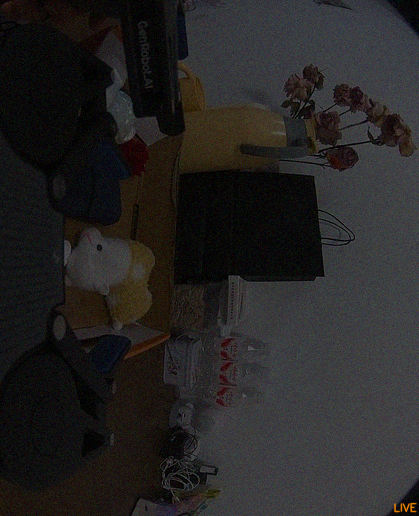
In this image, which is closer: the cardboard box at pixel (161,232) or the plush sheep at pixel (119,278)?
the plush sheep
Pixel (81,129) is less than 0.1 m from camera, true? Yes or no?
yes
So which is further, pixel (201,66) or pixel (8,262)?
pixel (201,66)
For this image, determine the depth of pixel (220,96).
0.736 m
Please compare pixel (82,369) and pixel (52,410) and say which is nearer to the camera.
pixel (52,410)
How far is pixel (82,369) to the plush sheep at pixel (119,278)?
0.183 m
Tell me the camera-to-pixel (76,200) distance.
0.195 m
